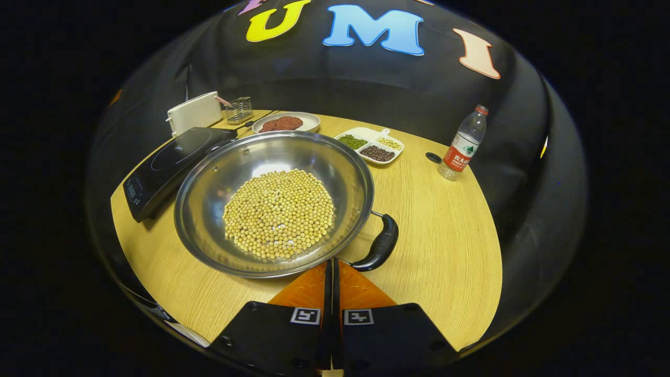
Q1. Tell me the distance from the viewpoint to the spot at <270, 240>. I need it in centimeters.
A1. roughly 20.3 cm

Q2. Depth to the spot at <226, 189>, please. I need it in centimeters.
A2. roughly 24.3 cm

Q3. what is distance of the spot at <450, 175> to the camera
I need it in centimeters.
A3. roughly 35.4 cm

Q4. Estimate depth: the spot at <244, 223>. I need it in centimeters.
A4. roughly 21.4 cm

